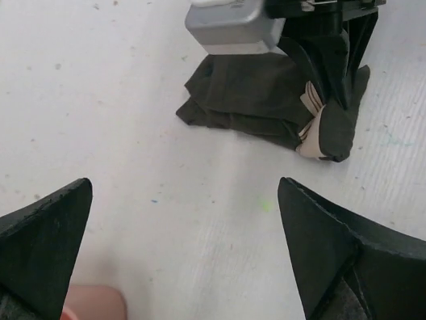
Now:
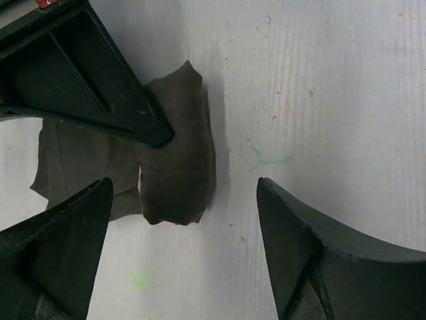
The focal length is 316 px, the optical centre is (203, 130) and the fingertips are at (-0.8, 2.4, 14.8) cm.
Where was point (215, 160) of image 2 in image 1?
[354, 133]
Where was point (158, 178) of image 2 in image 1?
[331, 128]
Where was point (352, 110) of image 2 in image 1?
out of view
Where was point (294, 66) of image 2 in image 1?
out of view
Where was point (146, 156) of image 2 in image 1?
[331, 110]
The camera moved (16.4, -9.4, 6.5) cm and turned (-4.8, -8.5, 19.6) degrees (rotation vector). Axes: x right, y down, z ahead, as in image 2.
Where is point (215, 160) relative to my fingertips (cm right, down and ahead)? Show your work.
In image 1: (354, 133)
Lens distortion: small
With the camera's turn undone = (354, 133) rotated by (4.8, 8.5, -19.6) degrees = (404, 42)
Parallax in x = 404 − 215 = 189 px
Pixels from centre = 404 − 203 = 201 px
Depth = (focal length × move right − pixels from centre × move ahead) ÷ parallax = (316 × 16.4 − 201 × 6.5) ÷ 189 = (5182.4 − 1306.5) ÷ 189 = 3875.9 ÷ 189 = 20.5 cm
Right of the camera = (x − centre x) × depth ÷ focal length = (215 − 203) × 20.5 ÷ 316 = 0.8 cm
Down from the camera = (y − centre y) × depth ÷ focal length = (160 − 130) × 20.5 ÷ 316 = 1.9 cm
From the fingertips = (right, down, depth) − fingertips = (0.8, 1.9, 20.5) − (-0.8, 2.4, 14.8) = (1.6, -0.5, 5.7) cm
Between the fingers? no
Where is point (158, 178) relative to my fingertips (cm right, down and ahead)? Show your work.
In image 1: (331, 128)
Lens distortion: small
With the camera's turn undone = (331, 128) rotated by (4.8, 8.5, -19.6) degrees = (377, 46)
Parallax in x = 377 − 158 = 219 px
Pixels from centre = 377 − 203 = 174 px
Depth = (focal length × move right − pixels from centre × move ahead) ÷ parallax = (316 × 16.4 − 174 × 6.5) ÷ 219 = (5182.4 − 1131) ÷ 219 = 4051.4 ÷ 219 = 18.5 cm
Right of the camera = (x − centre x) × depth ÷ focal length = (158 − 203) × 18.5 ÷ 316 = -2.6 cm
Down from the camera = (y − centre y) × depth ÷ focal length = (178 − 130) × 18.5 ÷ 316 = 2.8 cm
From the fingertips = (right, down, depth) − fingertips = (-2.6, 2.8, 18.5) − (-0.8, 2.4, 14.8) = (-1.8, 0.4, 3.7) cm
Between the fingers? no
